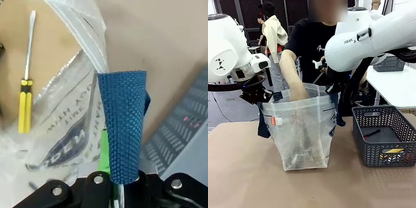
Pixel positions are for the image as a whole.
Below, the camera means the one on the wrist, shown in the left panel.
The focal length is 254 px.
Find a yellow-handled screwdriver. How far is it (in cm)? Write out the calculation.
Pixel: (26, 96)
Edges: (24, 132), (30, 13)
Size in pixels = √((30 − 24)² + (132 − 13)²) = 119 px
True size ≈ 17.6 cm
Distance = focal length × true size / size in pixels = 254 × 17.6 / 119 = 37.6 cm
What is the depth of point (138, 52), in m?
0.370
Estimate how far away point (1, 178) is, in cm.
39.4
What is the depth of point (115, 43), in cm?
36.7
